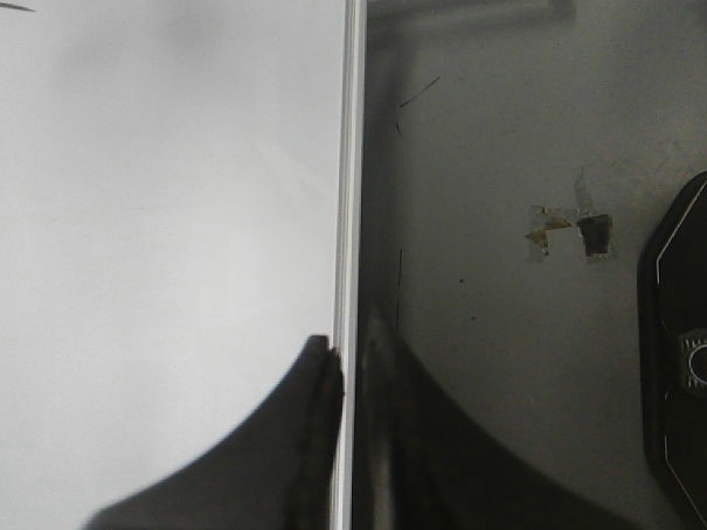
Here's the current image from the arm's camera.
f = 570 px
In this image, the depth of point (602, 436) is roughly 35 inches.
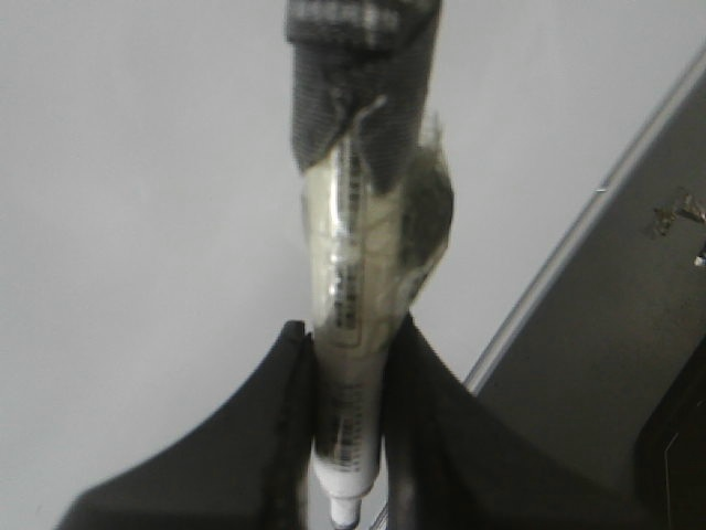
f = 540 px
In this image, the depth of point (612, 177) is roughly 13 inches.
